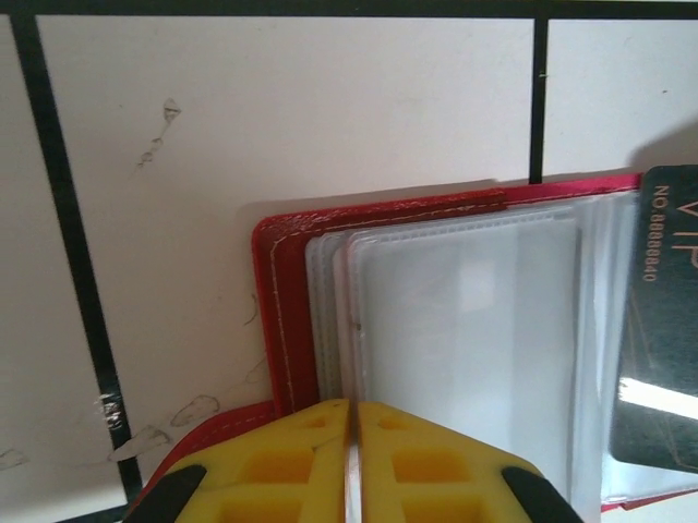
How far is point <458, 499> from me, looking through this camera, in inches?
2.2 inches.
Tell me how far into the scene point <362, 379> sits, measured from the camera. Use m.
0.093 metres.
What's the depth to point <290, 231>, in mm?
88 millimetres.
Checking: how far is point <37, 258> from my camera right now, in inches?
3.1 inches.
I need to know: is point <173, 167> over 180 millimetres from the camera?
No.
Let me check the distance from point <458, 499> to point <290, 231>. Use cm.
5.6 centimetres.
